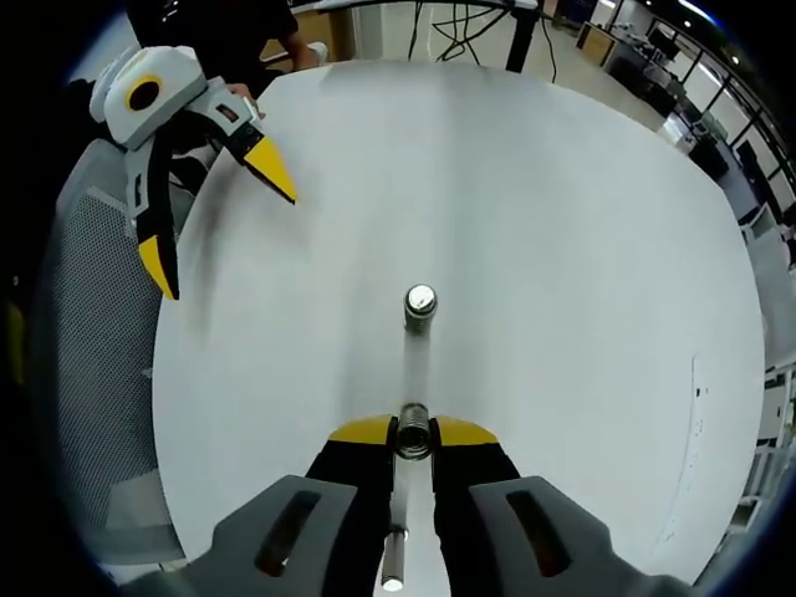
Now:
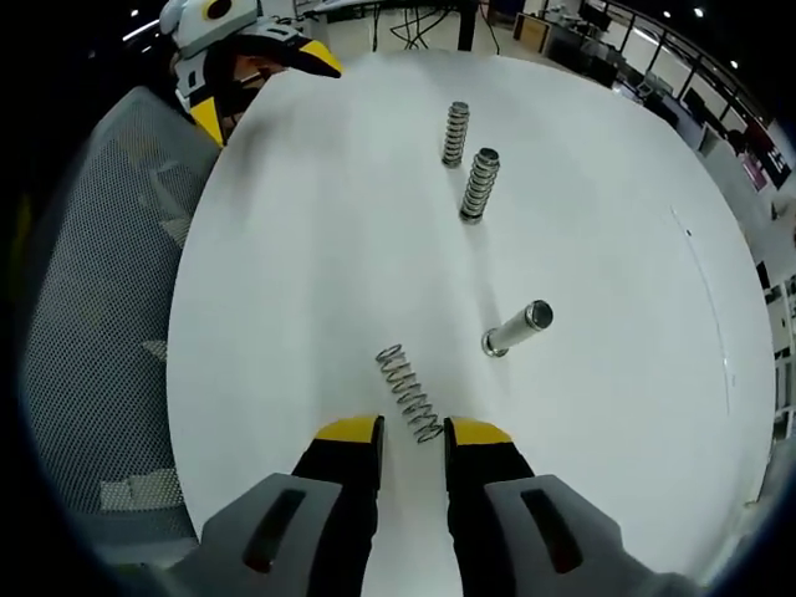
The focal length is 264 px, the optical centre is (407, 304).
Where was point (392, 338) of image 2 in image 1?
hidden
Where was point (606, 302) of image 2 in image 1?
hidden
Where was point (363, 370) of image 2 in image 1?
hidden
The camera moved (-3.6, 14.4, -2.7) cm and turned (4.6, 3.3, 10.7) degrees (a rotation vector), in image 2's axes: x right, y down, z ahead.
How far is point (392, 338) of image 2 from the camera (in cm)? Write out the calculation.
Match in image 1: hidden, so can't triangulate
Depth by eye ≈ 14.7 cm
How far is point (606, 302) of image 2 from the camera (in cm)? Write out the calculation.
Match in image 1: hidden, so can't triangulate
Depth by eye ≈ 15.5 cm
